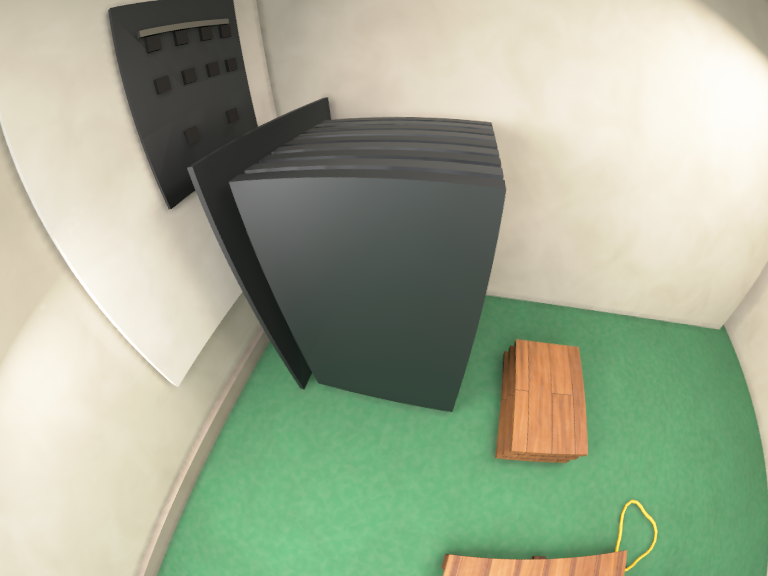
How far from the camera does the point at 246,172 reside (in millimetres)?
923

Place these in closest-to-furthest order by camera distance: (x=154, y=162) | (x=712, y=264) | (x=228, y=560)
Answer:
1. (x=154, y=162)
2. (x=228, y=560)
3. (x=712, y=264)

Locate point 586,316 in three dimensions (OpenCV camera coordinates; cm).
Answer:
(160.8, 22.6, 197.6)

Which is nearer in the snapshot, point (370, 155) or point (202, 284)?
point (370, 155)

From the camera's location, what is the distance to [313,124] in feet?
4.623

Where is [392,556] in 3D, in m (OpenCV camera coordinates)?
(0.041, 1.310, 1.033)

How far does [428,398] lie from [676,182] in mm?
2056

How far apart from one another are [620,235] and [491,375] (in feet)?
4.235

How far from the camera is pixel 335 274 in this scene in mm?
1034

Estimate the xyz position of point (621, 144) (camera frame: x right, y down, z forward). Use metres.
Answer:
(1.333, -0.805, 1.153)

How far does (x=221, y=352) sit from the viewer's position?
5.329 feet

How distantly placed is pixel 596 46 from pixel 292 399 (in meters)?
2.657

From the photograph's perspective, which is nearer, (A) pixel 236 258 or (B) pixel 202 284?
(A) pixel 236 258

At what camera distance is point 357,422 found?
159.7 cm

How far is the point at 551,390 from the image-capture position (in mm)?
1408

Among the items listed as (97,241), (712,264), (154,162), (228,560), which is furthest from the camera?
(712,264)

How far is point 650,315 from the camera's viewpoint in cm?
183.4

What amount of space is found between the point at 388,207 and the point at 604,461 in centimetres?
183.2

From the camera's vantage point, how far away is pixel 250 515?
46.39 inches

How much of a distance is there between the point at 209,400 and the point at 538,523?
78.81 inches

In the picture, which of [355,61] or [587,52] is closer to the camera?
[587,52]

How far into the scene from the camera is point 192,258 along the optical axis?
1237 mm

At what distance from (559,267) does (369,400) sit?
5.167ft
